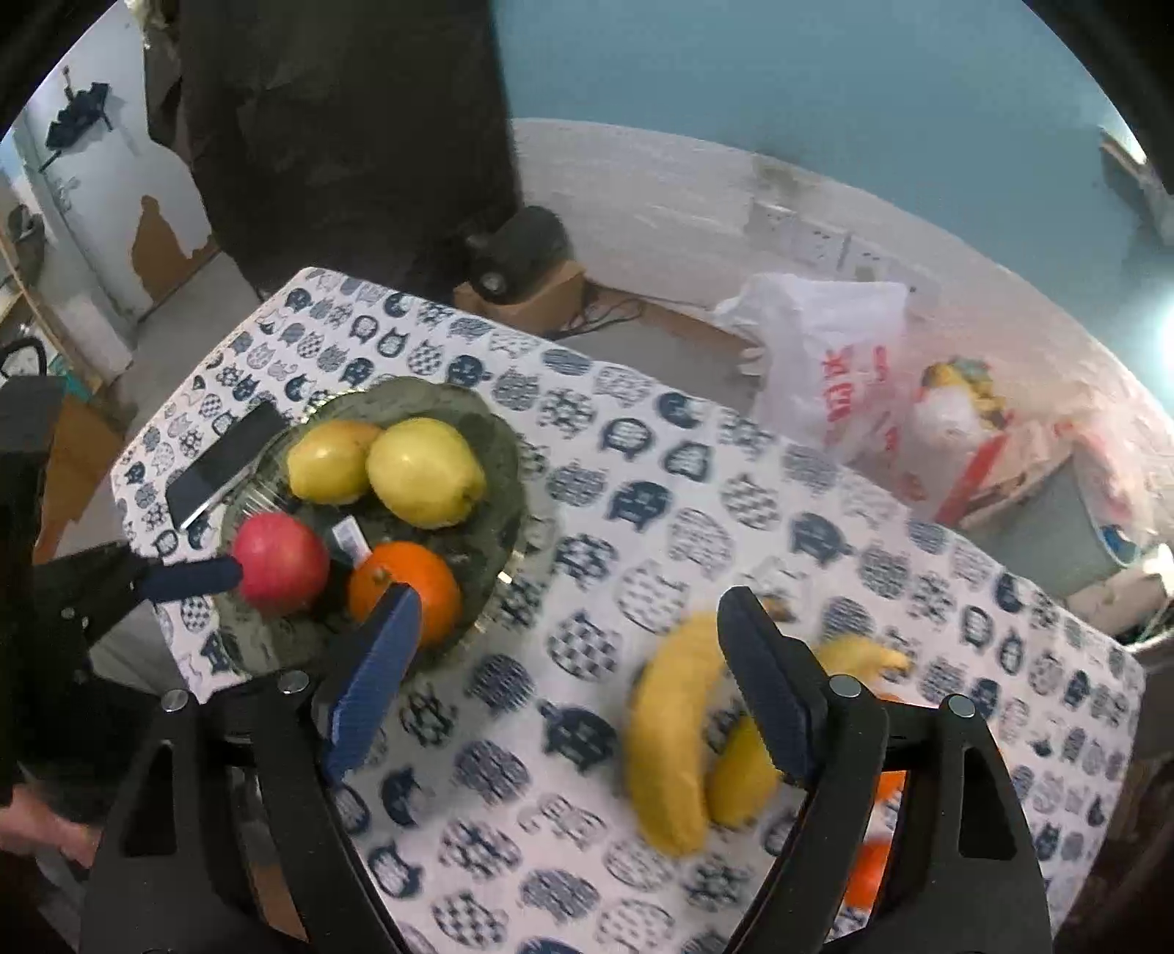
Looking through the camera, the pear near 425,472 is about 27.0 centimetres away.
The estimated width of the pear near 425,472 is 6.6 centimetres.
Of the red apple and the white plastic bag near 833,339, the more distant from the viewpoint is the white plastic bag.
